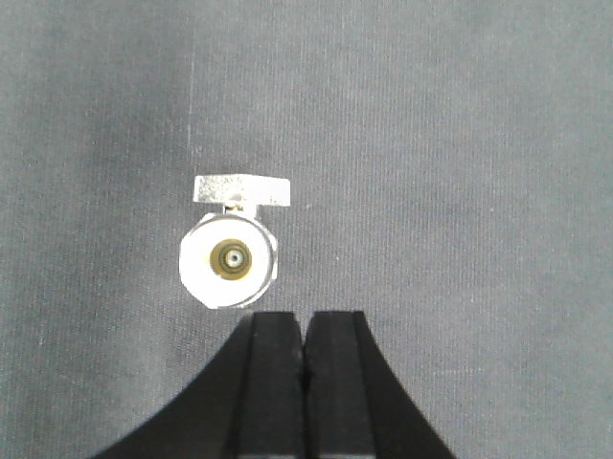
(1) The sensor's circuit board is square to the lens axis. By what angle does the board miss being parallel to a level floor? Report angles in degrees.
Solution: 4
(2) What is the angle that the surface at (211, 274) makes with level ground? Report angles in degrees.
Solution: 32
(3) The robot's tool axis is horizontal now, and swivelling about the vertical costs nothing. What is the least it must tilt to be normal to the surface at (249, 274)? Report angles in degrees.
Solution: 72
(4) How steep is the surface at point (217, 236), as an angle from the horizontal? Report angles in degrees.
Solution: 13
